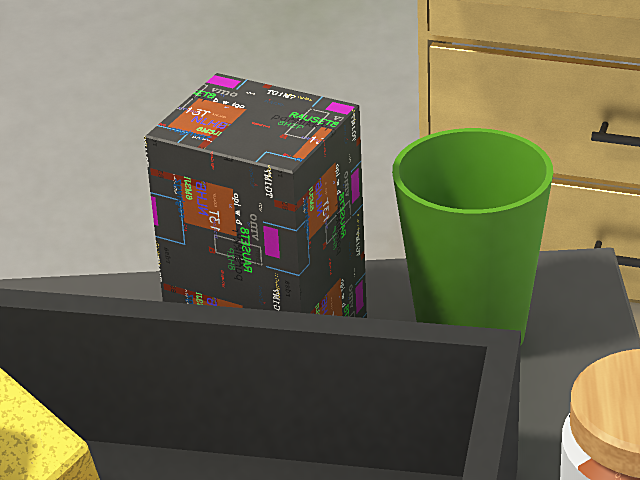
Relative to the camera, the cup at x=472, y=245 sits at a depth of seventy-nine centimetres.
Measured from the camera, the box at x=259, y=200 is seventy-six centimetres away.
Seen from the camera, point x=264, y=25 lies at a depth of two hundred ninety-one centimetres.
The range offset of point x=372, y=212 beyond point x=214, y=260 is one hundred sixty-five centimetres.
